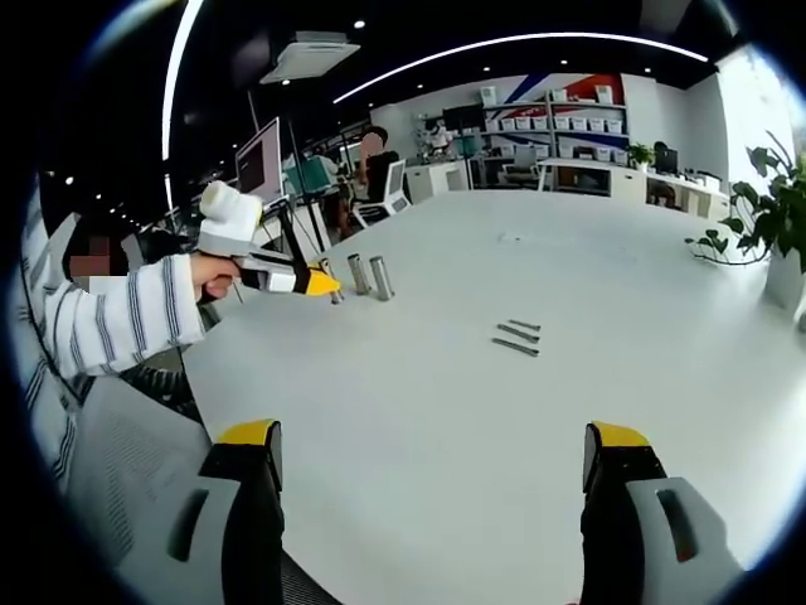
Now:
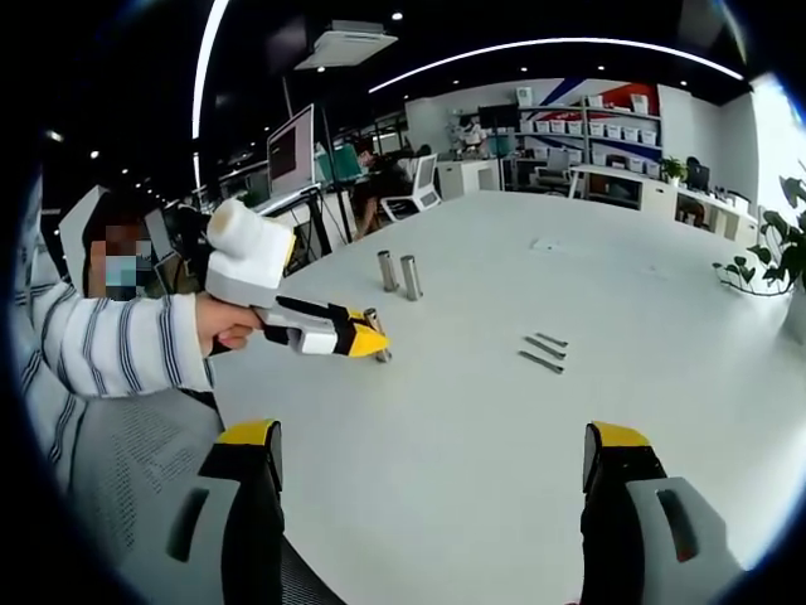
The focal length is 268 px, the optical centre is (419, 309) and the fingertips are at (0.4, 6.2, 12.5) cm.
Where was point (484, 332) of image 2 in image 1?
[457, 324]
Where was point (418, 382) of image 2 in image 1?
[396, 377]
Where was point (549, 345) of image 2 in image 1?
[523, 330]
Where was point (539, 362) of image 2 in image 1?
[514, 347]
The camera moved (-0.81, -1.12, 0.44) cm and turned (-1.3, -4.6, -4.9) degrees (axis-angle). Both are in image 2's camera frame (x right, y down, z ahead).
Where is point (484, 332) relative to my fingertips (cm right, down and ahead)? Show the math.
Match in image 1: (457, 324)
Lens distortion: small
With the camera's turn undone = (457, 324) rotated by (1.3, 4.6, 4.9) degrees = (478, 322)
Shift in y = 322 - 332 = -10 px
Pixels from centre = 322 - 309 = 13 px
Depth = (focal length · move down - pixels from centre · move ahead) / shift = (268 · (-1.12) - 13 · 0.44) / (-10) = (-300.16 - 5.72) / (-10) = -305.88 / (-10) = 30.6 cm
Right of the camera = (x - centre x) · depth / focal length = (484 - 419) · 30.6 / 268 = 7.4 cm
Down from the camera = (y - centre y) · depth / focal length = (332 - 309) · 30.6 / 268 = 2.6 cm
Offset = (right, down, depth) - fingertips = (7.4, 2.6, 30.6) - (0.4, 6.2, 12.5) = (7.0, -3.6, 18.1) cm
If I closed now, would that point be between the fingertips? no
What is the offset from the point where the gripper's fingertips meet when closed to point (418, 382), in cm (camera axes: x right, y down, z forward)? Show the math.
Match in image 1: (396, 377)
Lens distortion: small
With the camera's turn undone = (396, 377) rotated by (1.3, 4.6, 4.9) degrees = (412, 369)
Shift in y = 369 - 382 = -13 px
Pixels from centre = 369 - 309 = 60 px
Depth = (focal length · move down - pixels from centre · move ahead) / shift = (268 · (-1.12) - 60 · 0.44) / (-13) = (-300.16 - 26.4) / (-13) = -326.56 / (-13) = 25.1 cm
Right of the camera ≈ -0.1 cm
Down from the camera ≈ 7.1 cm
Offset = (right, down, depth) - fingertips = (-0.1, 7.1, 25.1) - (0.4, 6.2, 12.5) = (-0.5, 0.9, 12.6) cm
If I closed now, would that point be between the fingertips? no
